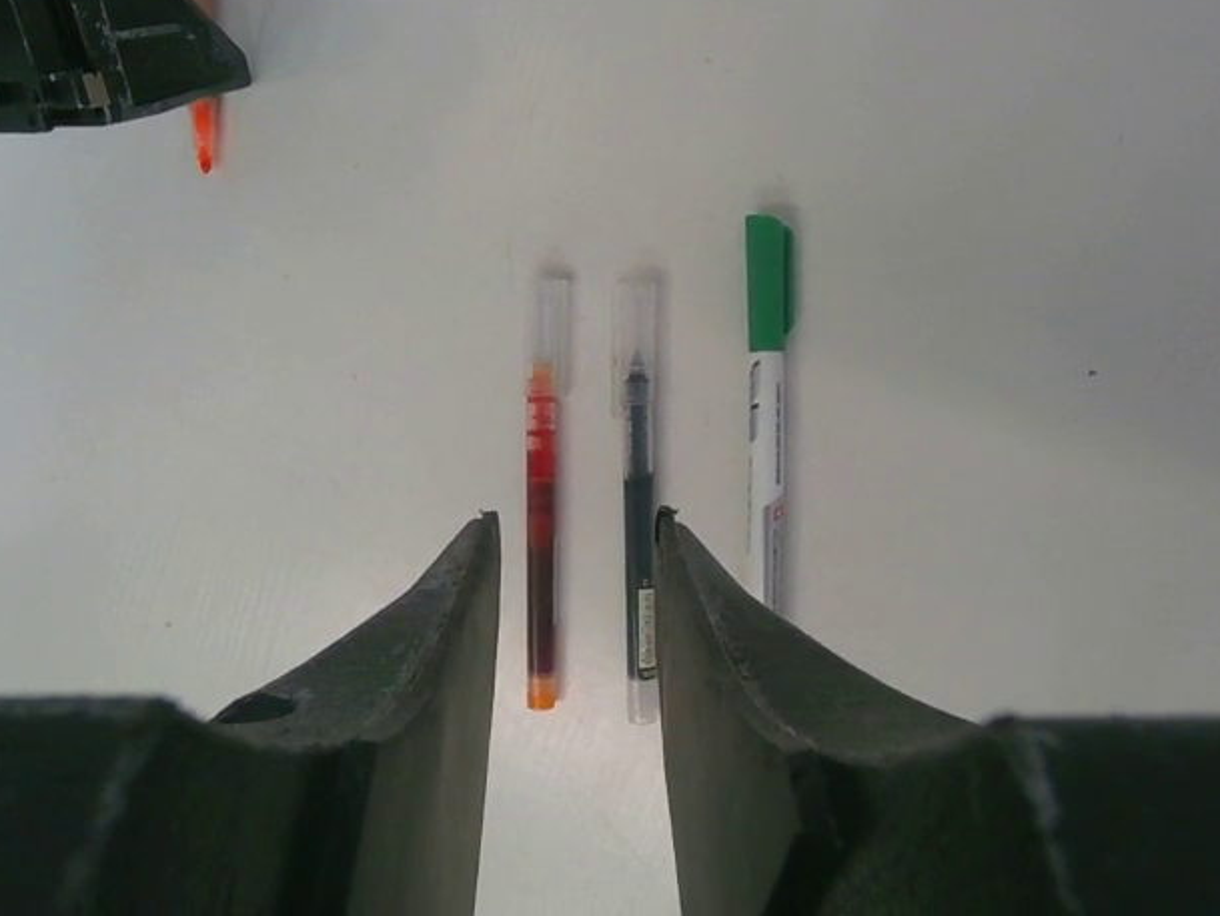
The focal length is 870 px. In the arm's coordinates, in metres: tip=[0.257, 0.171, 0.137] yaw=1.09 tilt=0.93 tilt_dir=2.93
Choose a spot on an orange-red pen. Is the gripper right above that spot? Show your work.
Orange-red pen: pixel (207, 155)
Spot straight below the gripper: (724, 483)
Offset right in the image ≈ -0.203 m
Offset up in the image ≈ 0.124 m
Image right, in the arm's axes = (cos(yaw), sin(yaw)) = (cos(1.09), sin(1.09)) = (0.462, 0.887)
Image up, in the arm's axes = (-sin(yaw), cos(yaw)) = (-0.887, 0.462)
Move = offset right × image right + offset up × image up = -0.203 × (0.462, 0.887) + 0.124 × (-0.887, 0.462) = (-0.204, -0.123) m
Goal = tip + move = (0.257, 0.171) + (-0.204, -0.123) = (0.053, 0.048) m
Length of the move = √((-0.204)² + (-0.123)²) = 0.238 m
Lined up (within 0.02 m)? 0.238 ≥ 0.02, so no
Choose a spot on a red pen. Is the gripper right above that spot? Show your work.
Red pen: pixel (547, 375)
Spot straight below the gripper: (724, 483)
Offset right in the image ≈ -0.059 m
Offset up in the image ≈ 0.035 m
Image right, in the arm's axes = (cos(yaw), sin(yaw)) = (cos(1.09), sin(1.09)) = (0.462, 0.887)
Image up, in the arm's axes = (-sin(yaw), cos(yaw)) = (-0.887, 0.462)
Move = offset right × image right + offset up × image up = -0.059 × (0.462, 0.887) + 0.035 × (-0.887, 0.462) = (-0.058, -0.036) m
Goal = tip + move = (0.257, 0.171) + (-0.058, -0.036) = (0.199, 0.135) m
Length of the move = √((-0.058)² + (-0.036)²) = 0.068 m
Lined up (within 0.02 m)? 0.068 ≥ 0.02, so no
